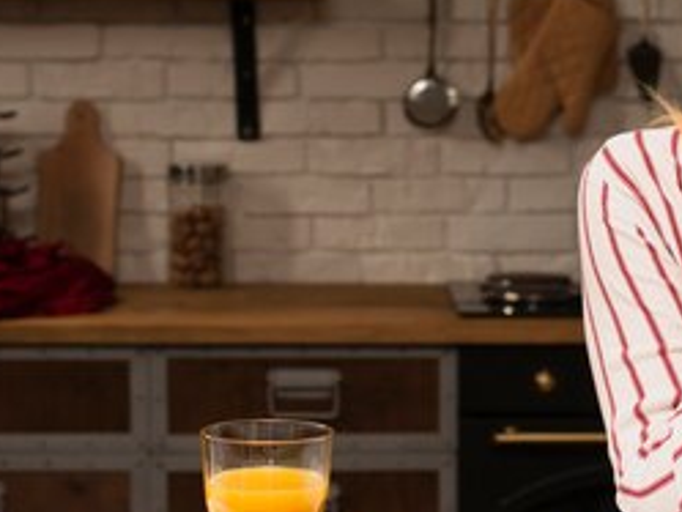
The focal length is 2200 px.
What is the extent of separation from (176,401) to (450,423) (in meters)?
0.50

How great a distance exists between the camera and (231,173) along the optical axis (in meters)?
4.64

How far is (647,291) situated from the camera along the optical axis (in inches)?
91.3

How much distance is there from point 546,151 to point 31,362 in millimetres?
1242

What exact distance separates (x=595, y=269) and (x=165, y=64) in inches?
93.9

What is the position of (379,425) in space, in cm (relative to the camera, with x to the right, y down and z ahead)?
(7, 31, 400)

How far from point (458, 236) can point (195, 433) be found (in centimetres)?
89

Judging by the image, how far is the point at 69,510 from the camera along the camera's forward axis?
4011 millimetres

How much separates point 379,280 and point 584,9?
2.35 feet

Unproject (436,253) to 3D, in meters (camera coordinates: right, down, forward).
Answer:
(0.20, -0.01, 4.65)

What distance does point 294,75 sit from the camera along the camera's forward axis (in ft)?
15.1

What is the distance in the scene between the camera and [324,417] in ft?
13.1

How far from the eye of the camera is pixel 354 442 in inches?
157

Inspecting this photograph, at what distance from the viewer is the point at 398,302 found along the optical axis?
14.1 ft

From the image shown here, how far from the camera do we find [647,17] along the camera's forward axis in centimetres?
460

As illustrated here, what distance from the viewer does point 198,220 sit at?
14.9 feet

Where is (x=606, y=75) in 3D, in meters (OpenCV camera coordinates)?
(0.56, -0.38, 4.59)

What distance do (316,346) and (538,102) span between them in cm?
87
